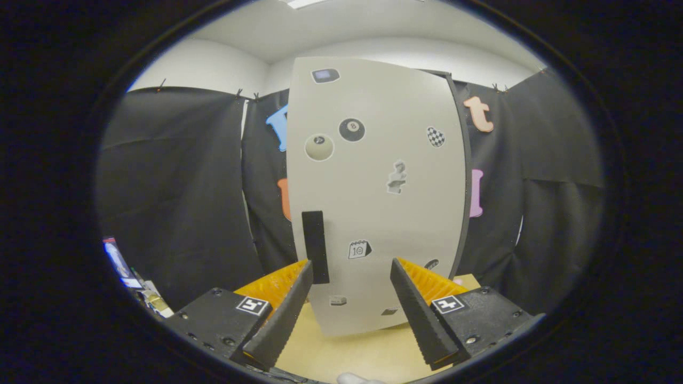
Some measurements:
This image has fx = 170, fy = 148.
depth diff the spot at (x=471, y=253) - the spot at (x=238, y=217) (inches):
-5
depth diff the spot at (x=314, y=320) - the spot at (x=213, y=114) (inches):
-6
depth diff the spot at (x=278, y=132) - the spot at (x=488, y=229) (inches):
8
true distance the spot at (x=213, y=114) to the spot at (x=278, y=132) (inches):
18
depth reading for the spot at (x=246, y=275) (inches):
35
